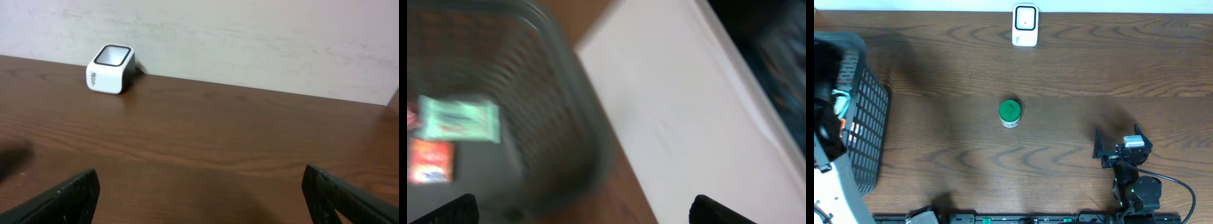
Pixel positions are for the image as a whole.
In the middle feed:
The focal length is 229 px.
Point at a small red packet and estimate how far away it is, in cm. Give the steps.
Pixel: (429, 161)
Opposite edges: (430, 182), (433, 140)
Size in pixels = √((433 - 430)² + (182 - 140)²) = 42 px
True size ≈ 7.7 cm
Depth = focal length × true size / size in pixels = 229 × 7.7 / 42 = 42.0 cm
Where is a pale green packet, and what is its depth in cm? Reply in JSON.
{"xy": [458, 120], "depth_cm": 45.9}
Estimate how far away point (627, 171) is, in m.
0.688
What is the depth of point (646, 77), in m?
0.599
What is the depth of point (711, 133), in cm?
50.7
